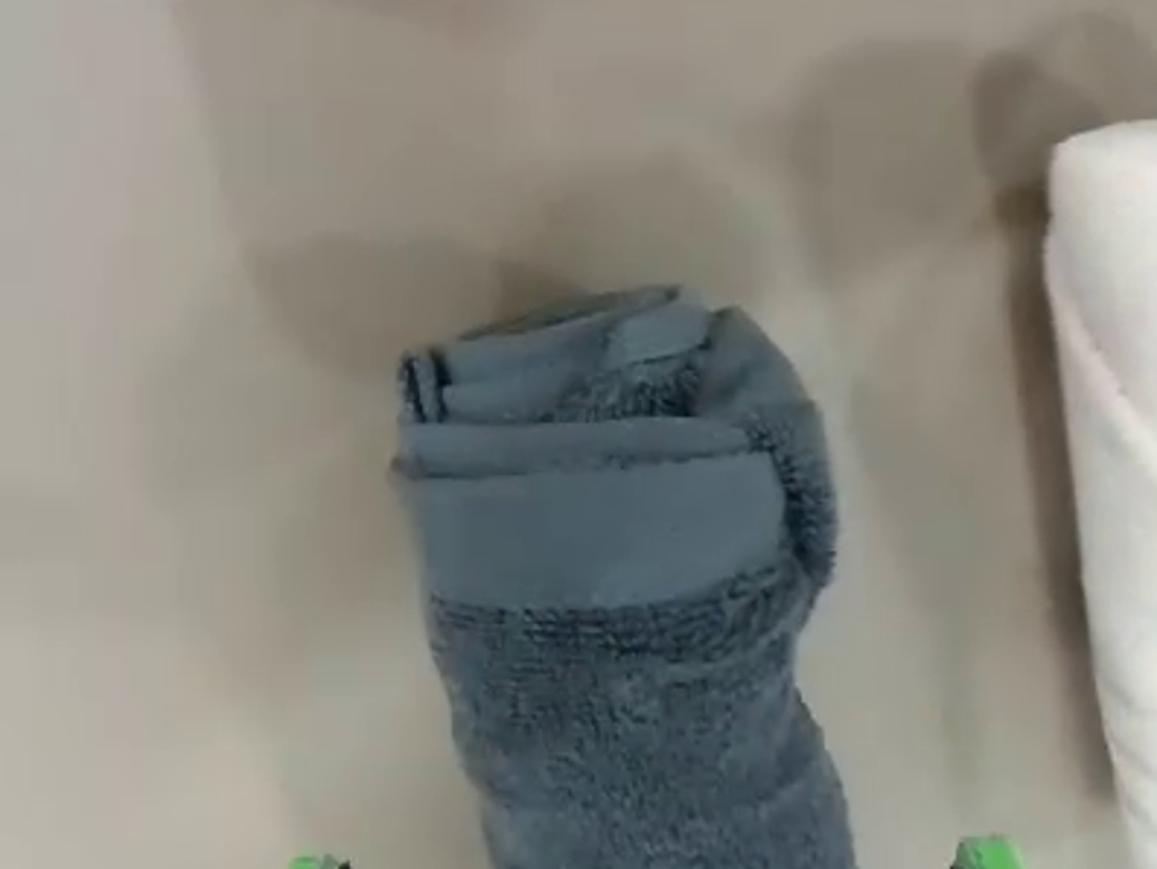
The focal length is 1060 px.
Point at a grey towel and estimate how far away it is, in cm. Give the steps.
Position in the image: (633, 797)
Edge pixels: (469, 778), (809, 708)
Span in the image = √((809 - 469)² + (778 - 708)²) = 347 px
Real span ≈ 6.4 cm
Depth = focal length × real span / span in the image = 1060 × 6.4 / 347 = 19.6 cm
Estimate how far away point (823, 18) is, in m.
0.216
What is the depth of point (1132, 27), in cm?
23.4
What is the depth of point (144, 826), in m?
0.232
